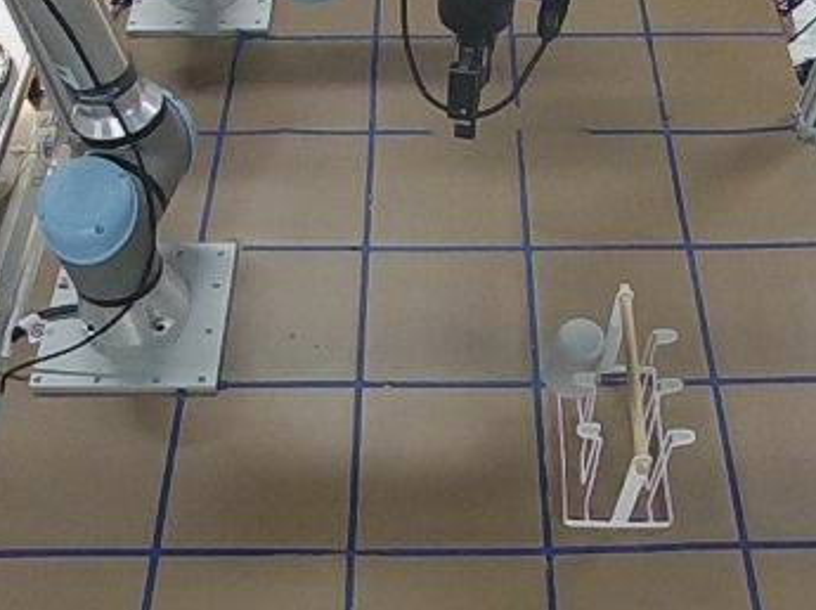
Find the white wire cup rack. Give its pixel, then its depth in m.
(613, 448), 1.127 m
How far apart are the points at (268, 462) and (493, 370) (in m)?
0.325
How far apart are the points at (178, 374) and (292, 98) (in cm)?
56.7
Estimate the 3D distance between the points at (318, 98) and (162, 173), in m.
0.445
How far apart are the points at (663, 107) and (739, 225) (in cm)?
27.6
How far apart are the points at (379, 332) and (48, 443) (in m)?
0.461
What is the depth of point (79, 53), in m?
0.977
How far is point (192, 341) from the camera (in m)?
1.200
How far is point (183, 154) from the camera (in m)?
1.141
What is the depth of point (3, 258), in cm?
231.5
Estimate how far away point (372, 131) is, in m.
1.415
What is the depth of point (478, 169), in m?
1.378
